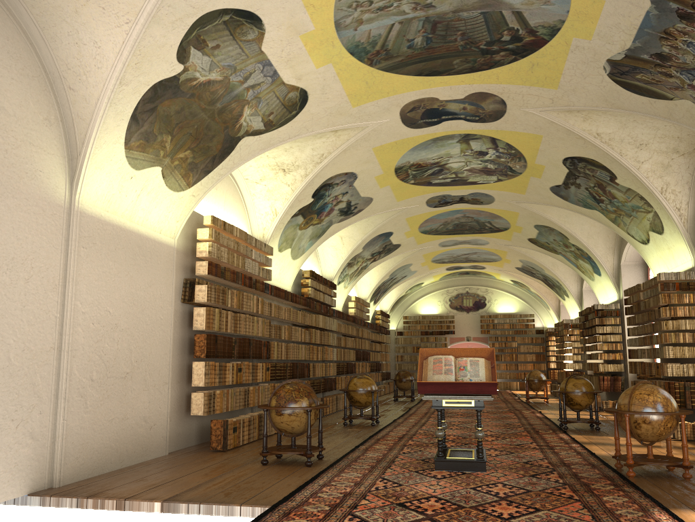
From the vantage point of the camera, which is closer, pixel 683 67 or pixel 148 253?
pixel 683 67

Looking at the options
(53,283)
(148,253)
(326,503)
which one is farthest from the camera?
(148,253)

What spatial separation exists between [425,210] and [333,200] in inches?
227

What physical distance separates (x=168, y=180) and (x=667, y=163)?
1110 cm

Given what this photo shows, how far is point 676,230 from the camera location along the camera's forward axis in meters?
14.7

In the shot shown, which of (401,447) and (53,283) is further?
(401,447)

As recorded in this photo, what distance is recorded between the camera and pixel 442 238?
2786 centimetres

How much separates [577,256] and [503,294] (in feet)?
53.0

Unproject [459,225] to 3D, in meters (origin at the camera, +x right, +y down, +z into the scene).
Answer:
(4.76, -2.02, 25.53)

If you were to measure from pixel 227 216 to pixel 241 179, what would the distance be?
123 centimetres

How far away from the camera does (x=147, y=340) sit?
10948 mm

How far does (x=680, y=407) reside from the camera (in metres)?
13.7

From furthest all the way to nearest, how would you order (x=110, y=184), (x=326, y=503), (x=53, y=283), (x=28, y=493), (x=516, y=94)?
(x=516, y=94) > (x=110, y=184) > (x=53, y=283) > (x=28, y=493) > (x=326, y=503)

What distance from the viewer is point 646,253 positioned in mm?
17386

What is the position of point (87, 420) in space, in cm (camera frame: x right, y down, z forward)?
(-397, 224, 917)

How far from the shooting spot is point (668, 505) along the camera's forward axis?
7353 millimetres

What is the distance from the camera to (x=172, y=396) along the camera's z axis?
12.0 m

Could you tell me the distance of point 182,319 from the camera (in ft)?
40.9

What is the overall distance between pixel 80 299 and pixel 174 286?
2977 millimetres

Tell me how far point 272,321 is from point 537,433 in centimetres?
795

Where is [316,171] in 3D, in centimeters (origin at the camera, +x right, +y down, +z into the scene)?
(-79, -260, 1546)

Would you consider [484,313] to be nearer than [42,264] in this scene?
No

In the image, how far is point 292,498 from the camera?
7647 millimetres
